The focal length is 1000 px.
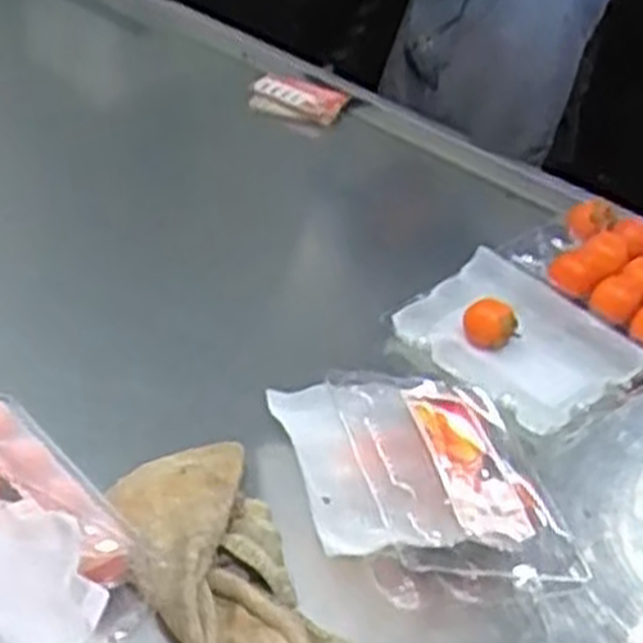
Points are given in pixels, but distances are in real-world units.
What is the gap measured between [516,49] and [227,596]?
1.21 m

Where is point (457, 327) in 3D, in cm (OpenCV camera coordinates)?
(12.3, 0.8, 95.1)

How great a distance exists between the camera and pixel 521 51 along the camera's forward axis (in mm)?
1649

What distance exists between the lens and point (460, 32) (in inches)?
66.56

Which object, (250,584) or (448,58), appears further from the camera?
(448,58)

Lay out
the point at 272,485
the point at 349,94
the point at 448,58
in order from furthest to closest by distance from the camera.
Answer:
the point at 448,58, the point at 349,94, the point at 272,485

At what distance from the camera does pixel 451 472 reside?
0.73 m

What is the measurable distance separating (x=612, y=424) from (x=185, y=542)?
0.42 meters

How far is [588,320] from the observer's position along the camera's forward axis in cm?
97.5

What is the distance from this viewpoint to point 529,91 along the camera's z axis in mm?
1671

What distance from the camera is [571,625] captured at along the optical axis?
27.78 inches

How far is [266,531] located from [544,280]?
44.8cm

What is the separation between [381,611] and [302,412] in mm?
168

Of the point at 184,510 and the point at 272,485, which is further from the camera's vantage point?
the point at 272,485

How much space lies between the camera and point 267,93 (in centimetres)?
125.3

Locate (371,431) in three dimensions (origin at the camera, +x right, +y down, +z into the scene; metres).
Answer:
(0.036, 0.081, 0.734)

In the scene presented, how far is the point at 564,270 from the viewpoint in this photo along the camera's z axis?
1.02 m

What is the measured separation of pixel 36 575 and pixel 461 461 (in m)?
0.32

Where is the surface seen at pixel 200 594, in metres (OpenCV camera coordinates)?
(-0.077, 0.177, 0.632)

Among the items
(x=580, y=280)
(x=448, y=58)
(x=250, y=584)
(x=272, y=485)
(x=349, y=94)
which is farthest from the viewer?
(x=448, y=58)

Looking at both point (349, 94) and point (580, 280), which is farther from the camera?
point (349, 94)

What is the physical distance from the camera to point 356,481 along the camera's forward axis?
0.71m

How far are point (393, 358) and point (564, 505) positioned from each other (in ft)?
0.73
